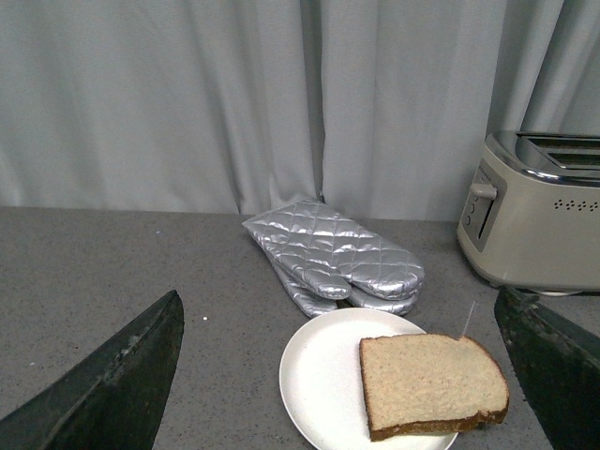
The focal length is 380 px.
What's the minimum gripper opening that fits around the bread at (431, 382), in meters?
0.138 m.

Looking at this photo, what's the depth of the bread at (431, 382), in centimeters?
37.0 cm.

